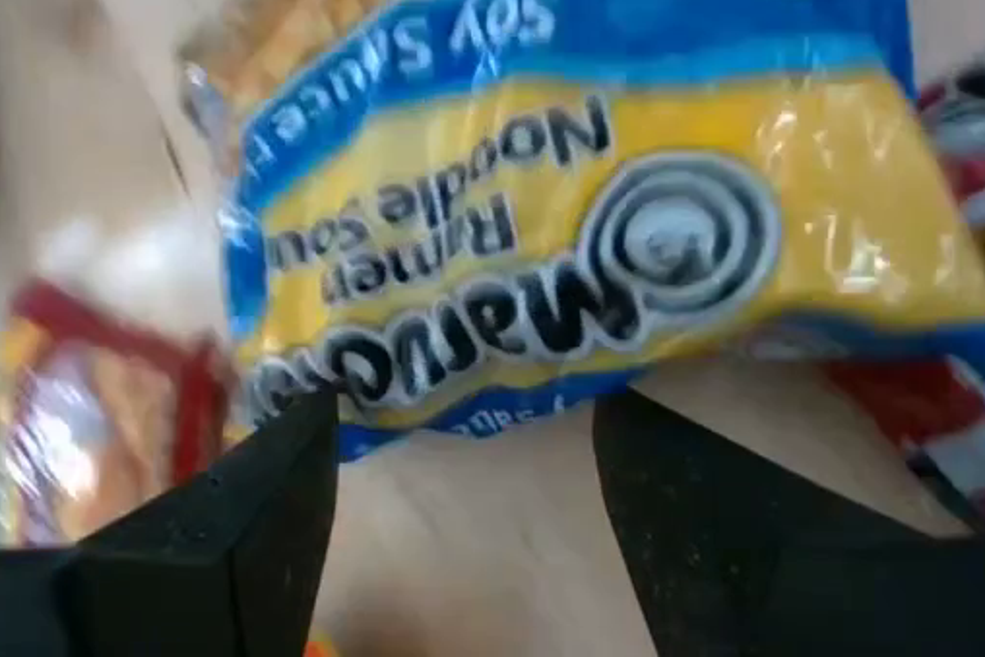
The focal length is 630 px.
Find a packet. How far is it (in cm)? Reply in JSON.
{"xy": [584, 165], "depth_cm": 8.8}
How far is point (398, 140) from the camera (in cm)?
10.5
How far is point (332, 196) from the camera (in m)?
0.11
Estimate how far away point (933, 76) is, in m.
0.10
